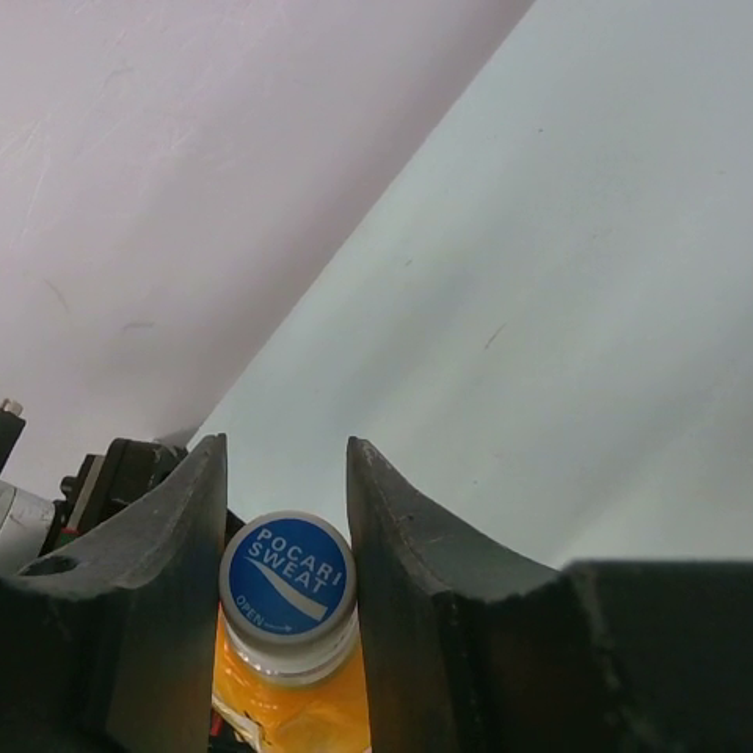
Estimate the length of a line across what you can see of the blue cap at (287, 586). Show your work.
Actual span ~ 2.5 cm
Opposite edges: (287, 512), (287, 642)
Span in the image = 642 - 512 = 130 px
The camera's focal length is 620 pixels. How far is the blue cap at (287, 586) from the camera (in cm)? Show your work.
Depth = focal length * actual span / span in the image = 620 * 2.5 / 130 = 11.9 cm
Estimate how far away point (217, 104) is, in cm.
60.9
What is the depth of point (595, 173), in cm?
50.4
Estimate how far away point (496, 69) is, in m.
0.631
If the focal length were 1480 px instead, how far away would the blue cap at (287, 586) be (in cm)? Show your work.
Depth = focal length * actual span / span in the image = 1480 * 2.5 / 130 = 28.5 cm
